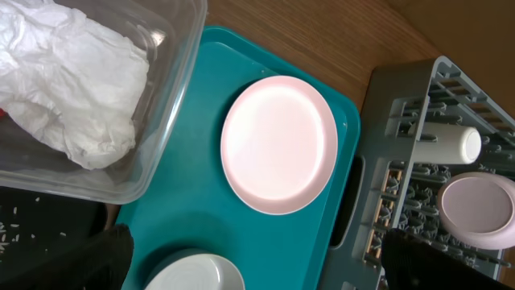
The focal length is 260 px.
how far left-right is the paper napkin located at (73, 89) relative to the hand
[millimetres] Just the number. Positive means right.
-165
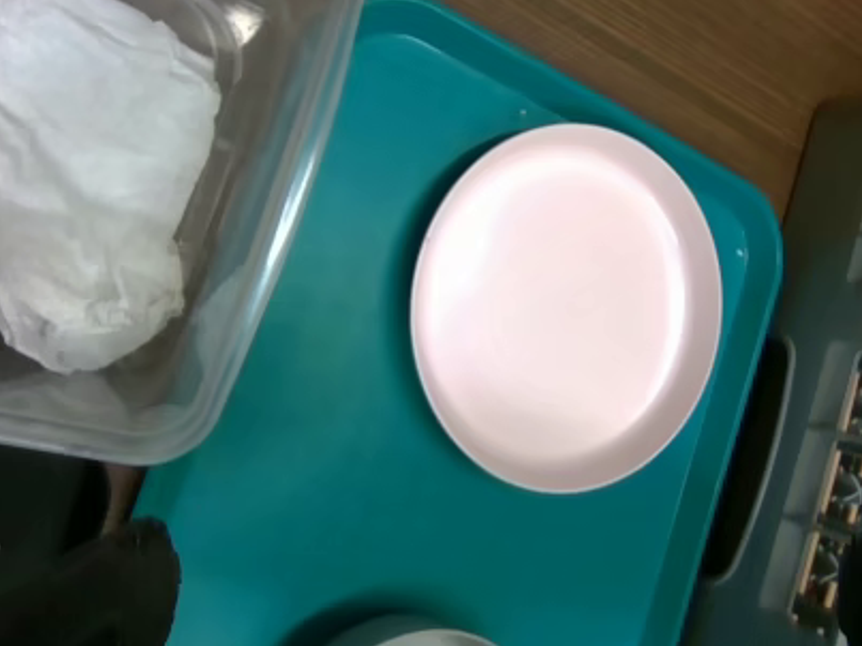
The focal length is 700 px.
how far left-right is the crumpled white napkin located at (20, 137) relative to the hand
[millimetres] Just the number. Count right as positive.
-165
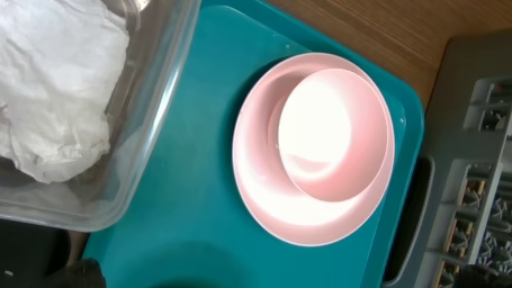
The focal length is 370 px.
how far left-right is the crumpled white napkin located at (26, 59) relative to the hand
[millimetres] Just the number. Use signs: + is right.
-162
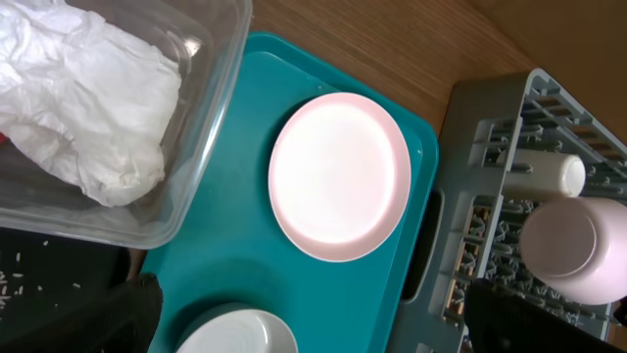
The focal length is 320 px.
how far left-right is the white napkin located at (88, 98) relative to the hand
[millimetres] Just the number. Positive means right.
-165
